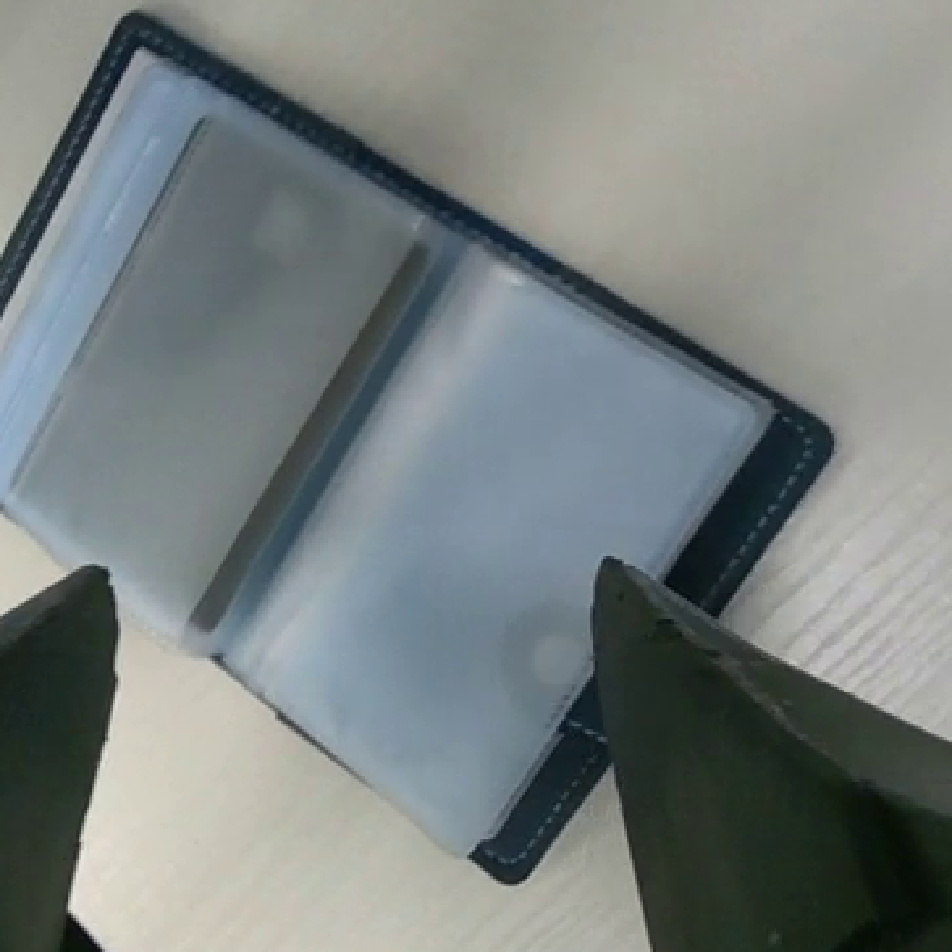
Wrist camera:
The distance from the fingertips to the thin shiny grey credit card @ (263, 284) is 71 mm.
